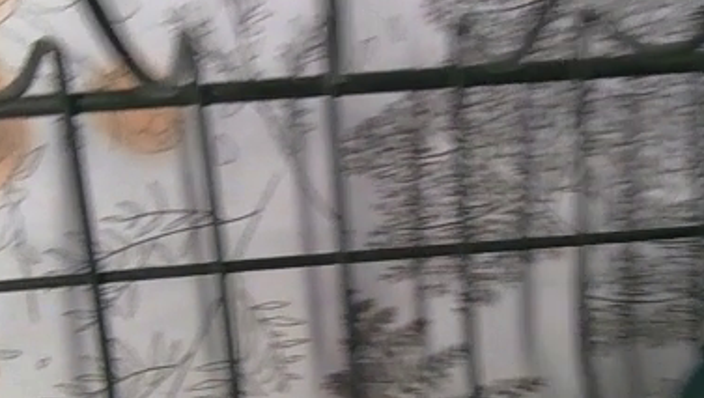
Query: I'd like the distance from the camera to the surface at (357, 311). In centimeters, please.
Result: Roughly 19.6 cm.
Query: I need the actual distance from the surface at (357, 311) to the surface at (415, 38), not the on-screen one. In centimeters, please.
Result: I'd say 6.6 cm.
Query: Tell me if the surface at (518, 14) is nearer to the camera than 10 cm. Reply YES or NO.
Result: NO.
